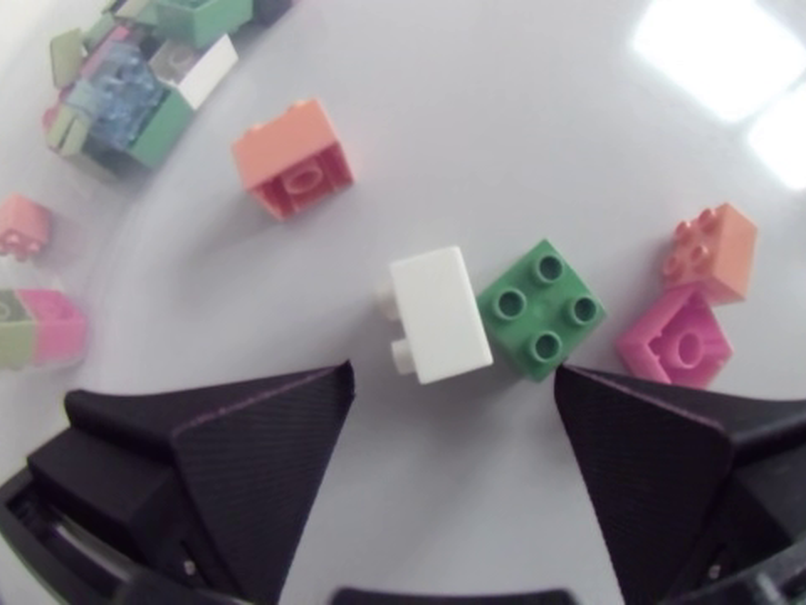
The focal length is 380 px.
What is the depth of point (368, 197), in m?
0.130
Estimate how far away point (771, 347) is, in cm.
13.5
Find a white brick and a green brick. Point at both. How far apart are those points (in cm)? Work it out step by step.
White brick: pixel (440, 315), depth ~ 9.4 cm
Green brick: pixel (541, 306), depth ~ 10.8 cm
Gap in the image plane ~ 2.9 cm
Depth gap = 10.8 - 9.4 = 1.4 cm
Total distance = sqrt(gap in the image plane**2 + depth gap**2) = sqrt(2.9**2 + 1.4**2) = 3.2 cm
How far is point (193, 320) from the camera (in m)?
0.117
